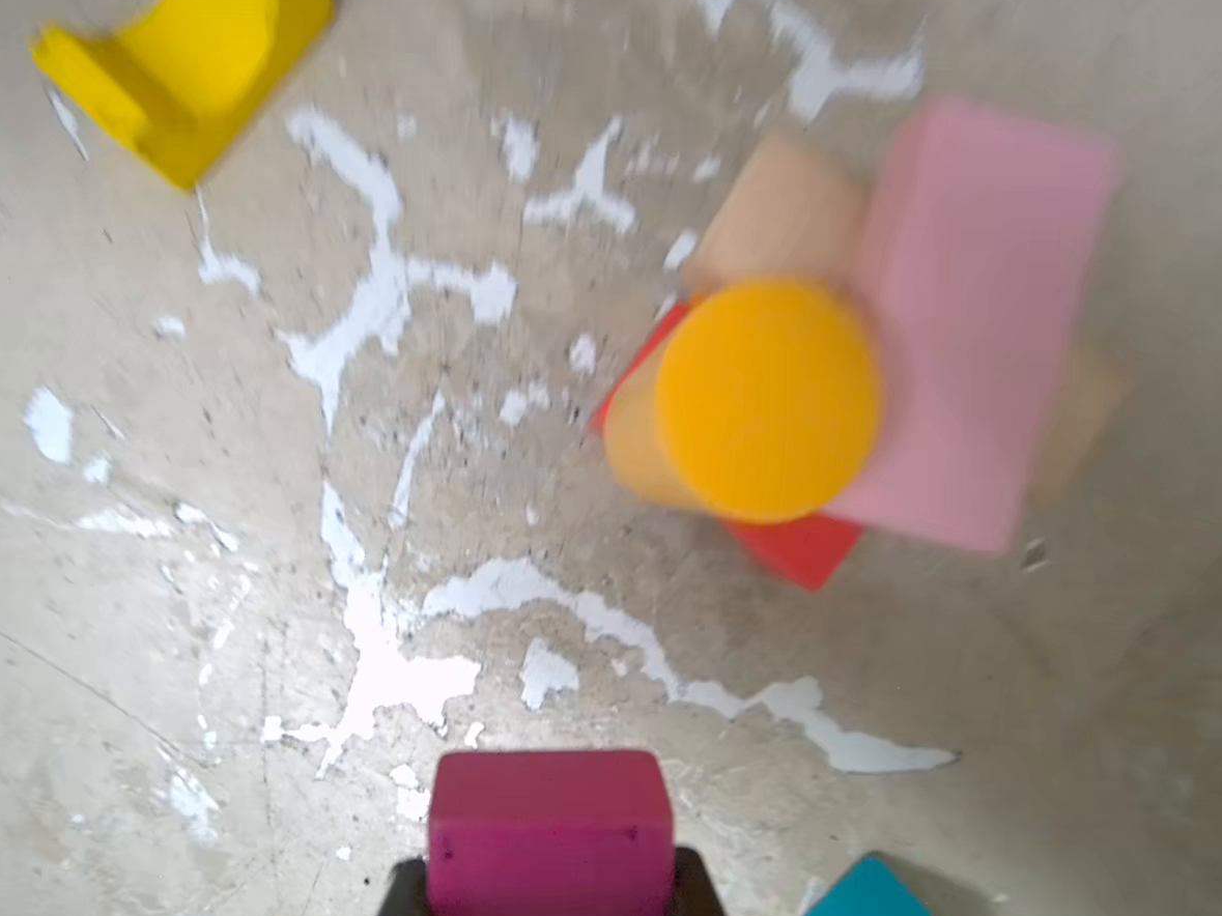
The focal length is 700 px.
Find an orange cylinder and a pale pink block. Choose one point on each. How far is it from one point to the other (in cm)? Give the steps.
Orange cylinder: at (747, 410), depth ≈ 8.9 cm
Pale pink block: at (982, 229), depth ≈ 10.4 cm
Offset across the image ≈ 4.8 cm
Depth offset = 10.4 - 8.9 = 1.5 cm
Distance = √(offset across the image² + depth offset²) = √(4.8² + 1.5²) = 5.0 cm
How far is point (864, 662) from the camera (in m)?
0.18
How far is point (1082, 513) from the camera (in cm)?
17.9
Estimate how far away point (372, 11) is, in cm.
17.6
